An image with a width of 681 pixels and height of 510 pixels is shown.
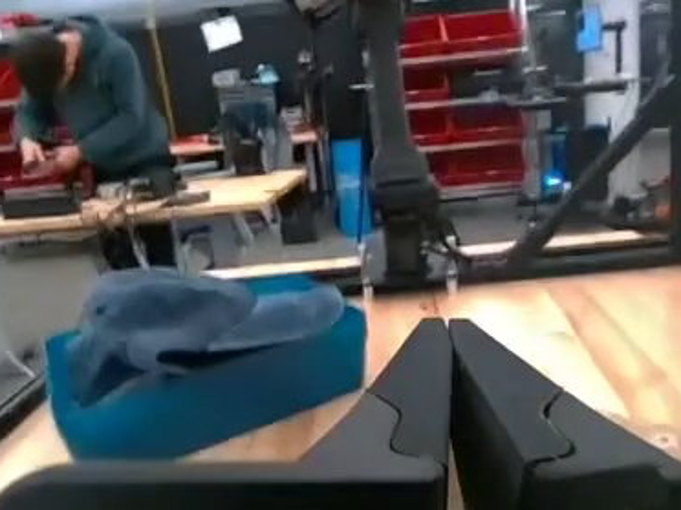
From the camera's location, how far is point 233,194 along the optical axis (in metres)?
2.24

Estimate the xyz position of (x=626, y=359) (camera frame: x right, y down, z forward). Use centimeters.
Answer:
(26.5, 9.6, 52.5)

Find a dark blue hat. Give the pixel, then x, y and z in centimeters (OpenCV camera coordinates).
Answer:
(187, 308), at (-11.9, 4.2, 48.2)

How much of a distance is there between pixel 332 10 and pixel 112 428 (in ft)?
1.20

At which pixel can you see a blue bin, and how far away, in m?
(209, 392), 0.467 m

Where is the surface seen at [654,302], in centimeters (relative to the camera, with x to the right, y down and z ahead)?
(35.2, 5.3, 63.4)

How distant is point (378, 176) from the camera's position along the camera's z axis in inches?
28.59

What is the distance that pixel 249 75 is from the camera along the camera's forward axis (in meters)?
5.26

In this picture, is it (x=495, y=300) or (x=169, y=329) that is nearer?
(x=169, y=329)

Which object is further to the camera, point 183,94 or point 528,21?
point 183,94

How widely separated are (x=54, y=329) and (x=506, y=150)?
130.94 inches

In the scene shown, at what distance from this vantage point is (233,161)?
286.1cm

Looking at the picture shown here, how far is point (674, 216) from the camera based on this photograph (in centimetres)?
73.2

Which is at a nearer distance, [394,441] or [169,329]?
[394,441]

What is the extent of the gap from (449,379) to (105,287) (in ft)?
1.48

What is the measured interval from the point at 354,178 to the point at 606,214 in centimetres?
247.6

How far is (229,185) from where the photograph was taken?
2.54 meters

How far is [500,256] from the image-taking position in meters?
0.79

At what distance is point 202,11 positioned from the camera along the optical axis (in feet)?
17.09
